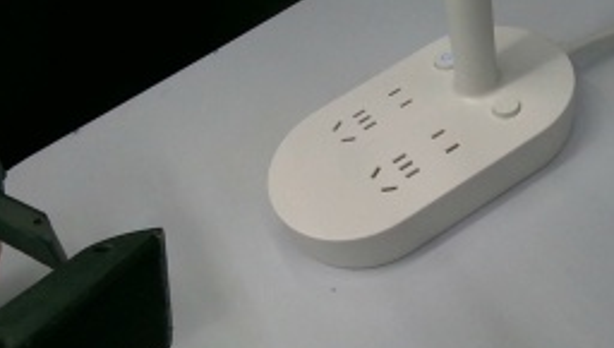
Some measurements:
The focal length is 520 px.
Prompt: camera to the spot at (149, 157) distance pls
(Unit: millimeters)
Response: About 391mm.

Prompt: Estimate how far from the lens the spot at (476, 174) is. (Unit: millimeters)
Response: About 247mm.

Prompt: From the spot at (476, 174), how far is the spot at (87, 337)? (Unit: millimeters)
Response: About 209mm.

